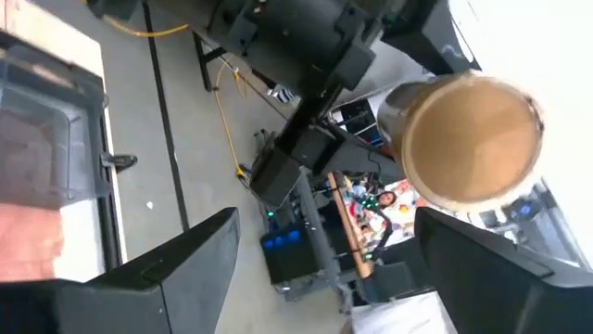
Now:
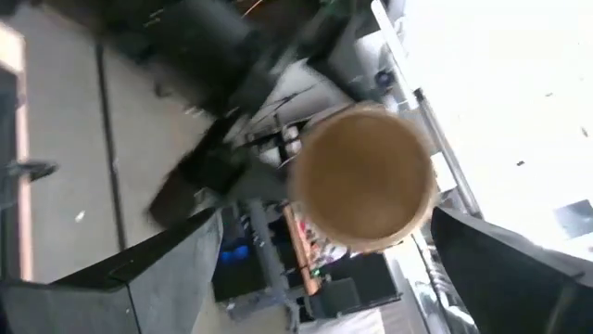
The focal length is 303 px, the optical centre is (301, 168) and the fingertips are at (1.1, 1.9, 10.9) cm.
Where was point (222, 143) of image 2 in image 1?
[319, 117]
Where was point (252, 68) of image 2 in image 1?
[351, 45]
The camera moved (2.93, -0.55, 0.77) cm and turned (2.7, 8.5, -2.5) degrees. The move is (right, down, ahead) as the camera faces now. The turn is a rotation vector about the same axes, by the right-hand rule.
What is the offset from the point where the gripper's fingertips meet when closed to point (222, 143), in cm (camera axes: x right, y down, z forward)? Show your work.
Same point in image 1: (319, 117)
Lens distortion: small
Without the rotation = (319, 117) rotated by (-2.7, -8.5, 2.5) degrees = (276, 131)
Parallax in x = 276 - 222 = 54 px
Pixels from centre = 276 - 301 = -25 px
Depth = (focal length * move right - pixels from centre * move ahead) / parallax = (303 * 2.93 - (-25) * 0.77) / 54 = (887.79 - (-19.25)) / 54 = 907.04 / 54 = 16.8 cm
Right of the camera = (x - centre x) * depth / focal length = (222 - 301) * 16.8 / 303 = -4.4 cm
Down from the camera = (y - centre y) * depth / focal length = (143 - 168) * 16.8 / 303 = -1.4 cm
From the fingertips = (right, down, depth) - fingertips = (-4.4, -1.4, 16.8) - (1.1, 1.9, 10.9) = (-5.5, -3.3, 5.9) cm
Between the fingers? no
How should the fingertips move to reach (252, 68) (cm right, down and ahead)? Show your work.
Same point in image 1: (351, 45)
Lens distortion: small
Without the rotation = (351, 45) rotated by (-2.7, -8.5, 2.5) degrees = (310, 64)
Parallax in x = 310 - 252 = 58 px
Pixels from centre = 310 - 301 = 9 px
Depth = (focal length * move right - pixels from centre * move ahead) / parallax = (303 * 2.93 - 9 * 0.77) / 58 = (887.79 - 6.93) / 58 = 880.86 / 58 = 15.2 cm
Right of the camera = (x - centre x) * depth / focal length = (252 - 301) * 15.2 / 303 = -2.5 cm
Down from the camera = (y - centre y) * depth / focal length = (68 - 168) * 15.2 / 303 = -5.0 cm
From the fingertips = (right, down, depth) - fingertips = (-2.5, -5.0, 15.2) - (1.1, 1.9, 10.9) = (-3.6, -6.9, 4.3) cm
Between the fingers? no
